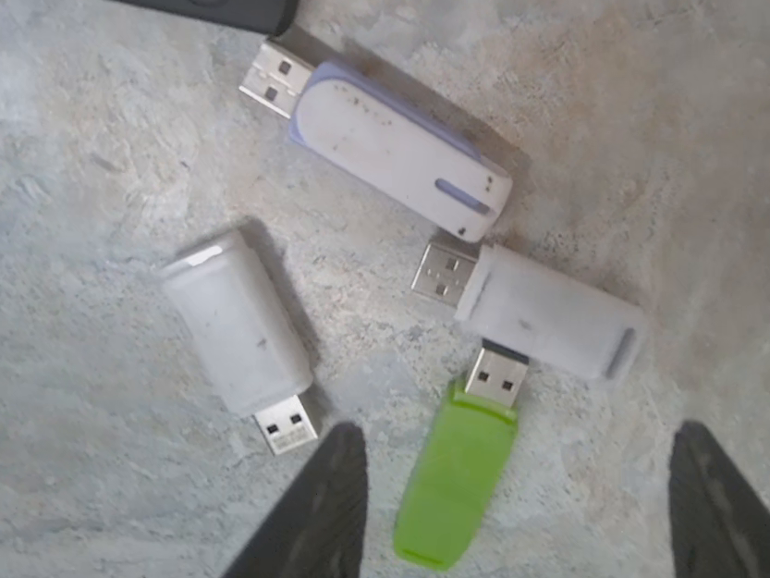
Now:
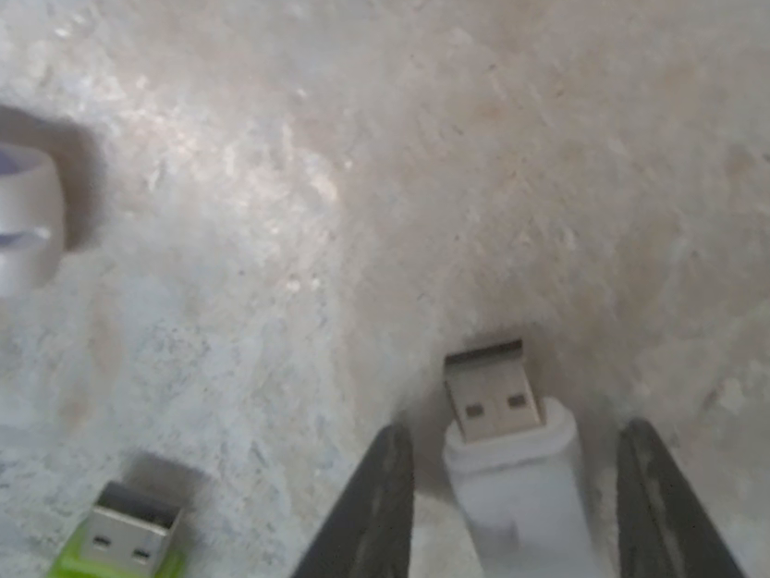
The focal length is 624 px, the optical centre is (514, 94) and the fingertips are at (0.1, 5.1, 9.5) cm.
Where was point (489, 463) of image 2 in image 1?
[740, 340]
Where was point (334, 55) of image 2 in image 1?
[689, 69]
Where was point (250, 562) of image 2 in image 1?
[566, 416]
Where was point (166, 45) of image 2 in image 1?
[598, 58]
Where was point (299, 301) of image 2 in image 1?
[639, 219]
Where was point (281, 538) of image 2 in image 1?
[591, 396]
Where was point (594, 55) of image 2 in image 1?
out of view
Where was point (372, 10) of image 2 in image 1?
[714, 45]
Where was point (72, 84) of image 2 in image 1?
[540, 77]
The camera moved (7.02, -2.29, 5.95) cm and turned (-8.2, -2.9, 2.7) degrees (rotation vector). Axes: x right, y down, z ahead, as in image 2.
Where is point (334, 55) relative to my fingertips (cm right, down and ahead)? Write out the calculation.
In image 1: (689, 69)
Lens distortion: small
With the camera's turn undone = (689, 69) rotated by (8.2, 2.9, -2.7) degrees = (723, -32)
Shift in x = 723 − 334 = 389 px
Pixels from centre = 723 − 514 = 209 px
Depth = (focal length × move right − pixels from centre × move ahead) ÷ shift = (624 × 7.02 − 209 × 5.95) ÷ 389 = (4380.48 − 1243.55) ÷ 389 = 3136.93 ÷ 389 = 8.1 cm
Right of the camera = (x − centre x) × depth ÷ focal length = (334 − 514) × 8.1 ÷ 624 = -2.3 cm
Down from the camera = (y − centre y) × depth ÷ focal length = (55 − 94) × 8.1 ÷ 624 = -0.5 cm
From the fingertips = (right, down, depth) − fingertips = (-2.3, -0.5, 8.1) − (0.1, 5.1, 9.5) = (-2.4, -5.6, -1.4) cm
Between the fingers? no
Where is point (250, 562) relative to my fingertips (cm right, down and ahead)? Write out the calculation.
In image 1: (566, 416)
Lens distortion: small
With the camera's turn undone = (566, 416) rotated by (8.2, 2.9, -2.7) degrees = (606, 308)
Shift in x = 606 − 250 = 356 px
Pixels from centre = 606 − 514 = 92 px
Depth = (focal length × move right − pixels from centre × move ahead) ÷ shift = (624 × 7.02 − 92 × 5.95) ÷ 356 = (4380.48 − 547.4) ÷ 356 = 3833.08 ÷ 356 = 10.8 cm
Right of the camera ≈ -4.5 cm
Down from the camera ≈ 7.6 cm
From the fingertips = (right, down, depth) − fingertips = (-4.5, 7.6, 10.8) − (0.1, 5.1, 9.5) = (-4.6, 2.5, 1.3) cm
Between the fingers? no
